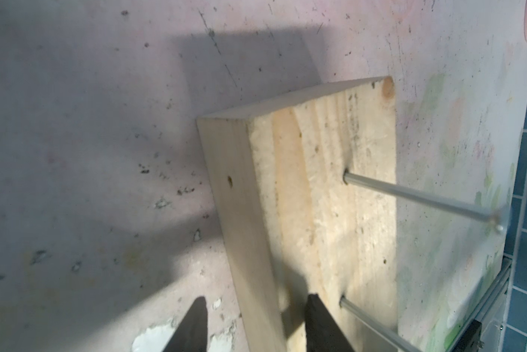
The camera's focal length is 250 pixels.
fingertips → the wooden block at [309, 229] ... 3.3cm
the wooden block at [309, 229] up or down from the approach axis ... up
